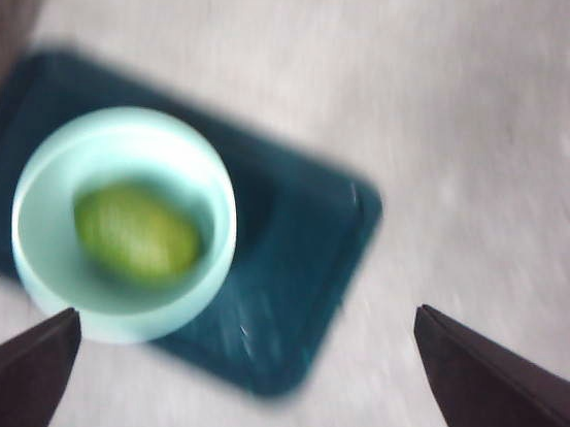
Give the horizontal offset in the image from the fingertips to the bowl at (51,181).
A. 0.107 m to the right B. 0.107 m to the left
B.
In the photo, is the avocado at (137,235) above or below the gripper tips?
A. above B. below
A.
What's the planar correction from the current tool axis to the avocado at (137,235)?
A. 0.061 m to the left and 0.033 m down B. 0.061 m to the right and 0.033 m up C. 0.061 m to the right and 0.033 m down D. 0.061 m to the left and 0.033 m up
A.
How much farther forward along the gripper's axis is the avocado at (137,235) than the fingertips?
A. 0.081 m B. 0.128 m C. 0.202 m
B.
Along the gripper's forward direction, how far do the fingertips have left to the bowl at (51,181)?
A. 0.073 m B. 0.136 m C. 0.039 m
B.
